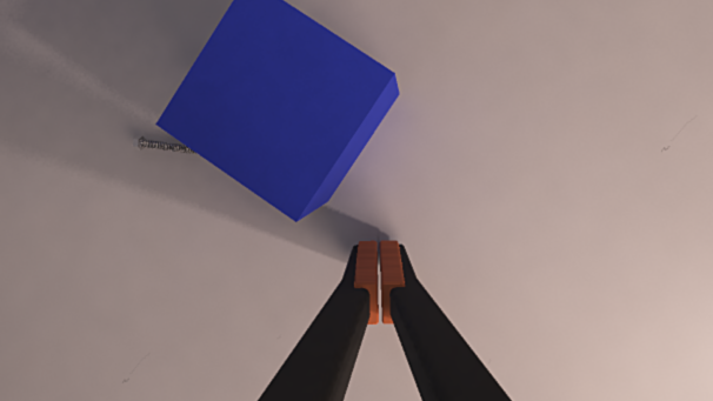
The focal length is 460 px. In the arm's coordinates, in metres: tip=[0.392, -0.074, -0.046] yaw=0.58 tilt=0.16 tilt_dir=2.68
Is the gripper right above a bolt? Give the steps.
Bolt: at (157, 145)
Where the gripper would land: (379, 254)
Gap right in the image ≈ -0.080 m
Gap up in the image ≈ 0.040 m
Image right, in the arm's axes = (cos(yaw), sin(yaw)) = (cos(0.58), sin(0.58)) = (0.836, 0.548)
Image up, in the arm's axes = (-sin(yaw), cos(yaw)) = (-0.548, 0.836)
Move = gap right · image right + gap up · image up = -0.080 · (0.836, 0.548) + 0.040 · (-0.548, 0.836) = (-0.089, -0.010) m
Target = tip + move = (0.392, -0.074) + (-0.089, -0.010) = (0.303, -0.084) m
Length of the move = √((-0.089)² + (-0.010)²) = 0.090 m
Lined up (within 0.02 m)? 0.090 ≥ 0.02, so no
